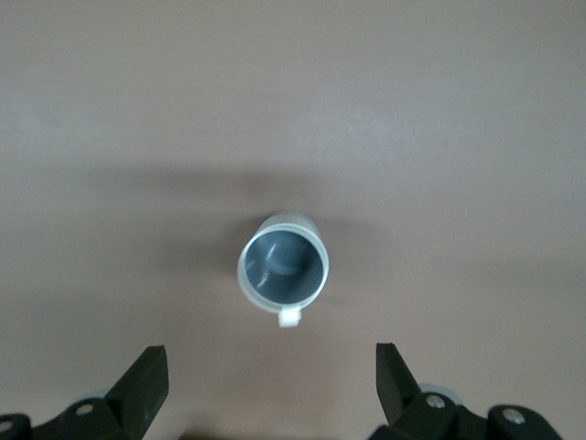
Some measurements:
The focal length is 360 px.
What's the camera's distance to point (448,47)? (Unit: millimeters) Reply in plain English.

Somewhere near 375 millimetres.

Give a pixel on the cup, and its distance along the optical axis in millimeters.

(282,267), 419 millimetres

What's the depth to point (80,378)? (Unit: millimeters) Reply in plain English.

The camera is 464 millimetres from point (80,378).

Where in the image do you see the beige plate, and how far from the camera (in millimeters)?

This photo doesn't show any beige plate.

